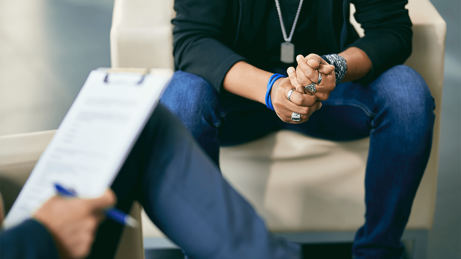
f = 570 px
length the clipboard near (93, 137) please
Measure in inches. -> close to 12.0 inches
longest dimension the blue beaded bracelet near (269, 87)
Measure in inches. -> My estimate is 2.8 inches.
Of the two, the blue beaded bracelet near (269, 87) and the clipboard near (93, 137), which one is farther back? -> The more distant is the blue beaded bracelet.
Distance of the patterned bandana wristband near (337, 65) from the lens in inches? -> Roughly 45.2 inches.
